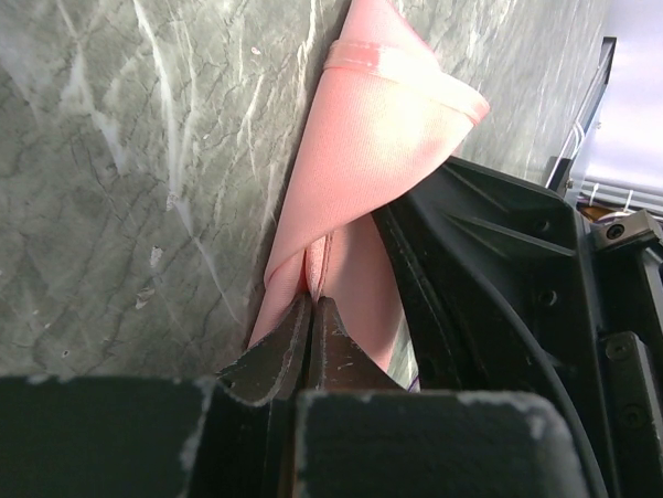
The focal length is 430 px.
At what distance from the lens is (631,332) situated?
4.46 inches

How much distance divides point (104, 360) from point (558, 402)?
10.7cm

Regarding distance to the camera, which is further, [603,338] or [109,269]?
[603,338]

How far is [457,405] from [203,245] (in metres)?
0.092

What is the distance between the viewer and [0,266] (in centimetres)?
7.7

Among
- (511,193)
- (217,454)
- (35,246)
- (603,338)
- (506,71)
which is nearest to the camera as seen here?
(217,454)

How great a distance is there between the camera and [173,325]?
113 millimetres

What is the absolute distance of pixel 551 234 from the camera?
145 mm

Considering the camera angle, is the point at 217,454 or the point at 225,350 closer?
the point at 217,454

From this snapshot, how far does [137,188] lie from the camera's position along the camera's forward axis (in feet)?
0.306

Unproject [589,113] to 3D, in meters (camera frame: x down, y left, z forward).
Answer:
(-0.184, -0.350, 0.581)

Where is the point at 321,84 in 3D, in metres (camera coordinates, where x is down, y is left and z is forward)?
(-0.049, 0.003, 0.128)

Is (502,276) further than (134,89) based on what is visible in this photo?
Yes

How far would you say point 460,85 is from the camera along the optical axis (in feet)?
0.434

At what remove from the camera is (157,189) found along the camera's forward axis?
0.319 ft

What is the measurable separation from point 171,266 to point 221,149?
0.104 feet

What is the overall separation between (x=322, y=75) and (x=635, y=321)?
4.65 inches

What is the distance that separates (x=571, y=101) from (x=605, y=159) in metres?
0.352

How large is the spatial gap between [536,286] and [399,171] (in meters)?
0.058

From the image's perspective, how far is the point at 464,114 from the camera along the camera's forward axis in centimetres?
13.5

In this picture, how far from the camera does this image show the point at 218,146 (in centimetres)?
10.7

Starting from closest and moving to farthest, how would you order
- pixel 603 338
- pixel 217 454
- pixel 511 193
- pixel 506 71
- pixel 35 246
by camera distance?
pixel 217 454, pixel 35 246, pixel 603 338, pixel 511 193, pixel 506 71

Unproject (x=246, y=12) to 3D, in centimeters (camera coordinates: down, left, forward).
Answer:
(-5.6, 2.0, 10.2)
